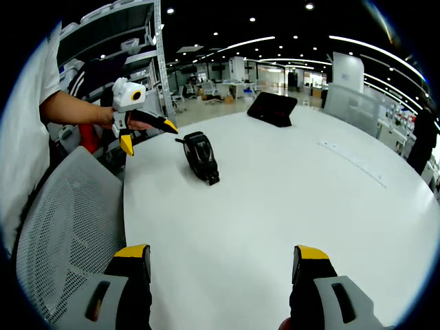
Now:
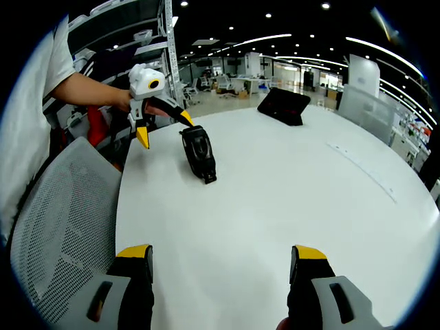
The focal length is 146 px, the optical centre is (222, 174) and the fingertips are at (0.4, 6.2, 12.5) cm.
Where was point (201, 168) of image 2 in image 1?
[205, 170]
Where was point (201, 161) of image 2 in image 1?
[203, 164]
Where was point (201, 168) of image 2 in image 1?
[204, 170]
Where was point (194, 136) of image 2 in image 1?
[196, 141]
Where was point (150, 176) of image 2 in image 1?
[153, 182]
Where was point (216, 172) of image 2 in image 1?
[218, 174]
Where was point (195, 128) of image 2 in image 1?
[196, 134]
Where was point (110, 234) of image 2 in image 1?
[117, 243]
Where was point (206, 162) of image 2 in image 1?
[209, 165]
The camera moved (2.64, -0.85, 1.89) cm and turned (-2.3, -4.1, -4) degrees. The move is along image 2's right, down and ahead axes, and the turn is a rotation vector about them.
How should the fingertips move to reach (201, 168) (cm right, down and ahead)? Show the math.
Match in image 1: (205, 170)
Lens distortion: small
Without the rotation = (205, 170) rotated by (2.3, 4.1, 4) degrees = (216, 163)
Shift in x = 216 − 201 = 15 px
Pixels from centre = 216 − 222 = -6 px
Depth = (focal length × move right − pixels from centre × move ahead) / shift = (146 × 2.64 − (-6) × 1.89) / 15 = (385.44 − (-11.34)) / 15 = 396.78 / 15 = 26.5 cm
Right of the camera = (x − centre x) × depth / focal length = (201 − 222) × 26.5 / 146 = -3.8 cm
Down from the camera = (y − centre y) × depth / focal length = (168 − 174) × 26.5 / 146 = -1.1 cm
Offset = (right, down, depth) − fingertips = (-3.8, -1.1, 26.5) − (0.4, 6.2, 12.5) = (-4.2, -7.3, 14.0) cm
If I closed now, would that point be between the fingertips? no
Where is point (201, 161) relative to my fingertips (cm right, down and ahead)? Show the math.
Match in image 1: (203, 164)
Lens distortion: too large to triangulate
Depth by eye ≈ 26.0 cm
Right of the camera ≈ -3.9 cm
Down from the camera ≈ -2.2 cm
Offset = (right, down, depth) − fingertips = (-3.9, -2.2, 26.0) − (0.4, 6.2, 12.5) = (-4.3, -8.4, 13.5) cm
If I closed now, would that point be between the fingertips? no
